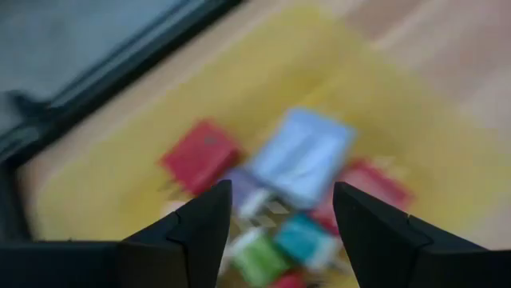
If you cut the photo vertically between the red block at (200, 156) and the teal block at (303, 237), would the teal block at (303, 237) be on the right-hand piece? yes
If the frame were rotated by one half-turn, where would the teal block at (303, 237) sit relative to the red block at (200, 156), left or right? left
